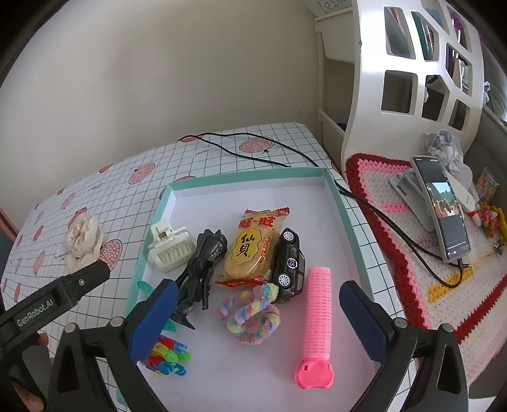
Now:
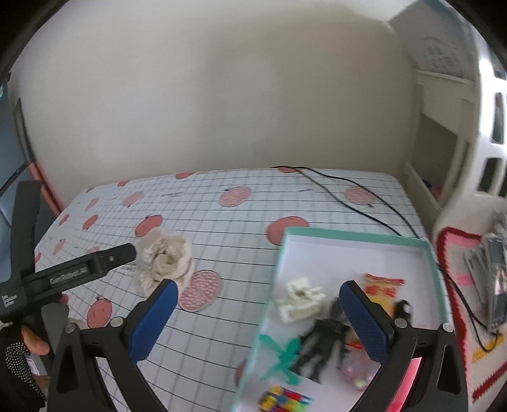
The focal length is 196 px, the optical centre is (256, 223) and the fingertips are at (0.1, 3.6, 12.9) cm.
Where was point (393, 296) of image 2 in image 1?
[270, 225]
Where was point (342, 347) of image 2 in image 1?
[207, 285]
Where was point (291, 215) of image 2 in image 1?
[184, 175]
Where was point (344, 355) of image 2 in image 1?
[208, 292]
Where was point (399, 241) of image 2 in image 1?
[290, 174]
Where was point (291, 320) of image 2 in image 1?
[165, 265]
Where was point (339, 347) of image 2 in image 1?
[205, 285]
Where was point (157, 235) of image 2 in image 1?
[77, 221]
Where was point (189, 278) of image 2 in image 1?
[99, 250]
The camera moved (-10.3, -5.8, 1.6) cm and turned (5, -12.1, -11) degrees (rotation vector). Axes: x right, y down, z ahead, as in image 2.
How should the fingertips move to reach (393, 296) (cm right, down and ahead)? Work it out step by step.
Same point in image 1: (270, 225)
Lens distortion: too large to triangulate
Depth by eye ~ 17.0 cm
Right of the camera ~ 15.5 cm
Down from the camera ~ 8.3 cm
Offset = (right, down, depth) - fingertips = (15.5, 8.3, 17.0) - (0.1, 3.6, 12.9) = (15.4, 4.7, 4.1) cm
Is that point where the fingertips would close? no
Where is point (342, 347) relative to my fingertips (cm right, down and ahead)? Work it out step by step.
Same point in image 1: (207, 285)
Lens distortion: too large to triangulate
Depth by eye ~ 15.3 cm
Right of the camera ~ 8.6 cm
Down from the camera ~ 12.4 cm
Offset = (right, down, depth) - fingertips = (8.6, 12.4, 15.3) - (0.1, 3.6, 12.9) = (8.5, 8.8, 2.4) cm
Is that point where the fingertips would close? no
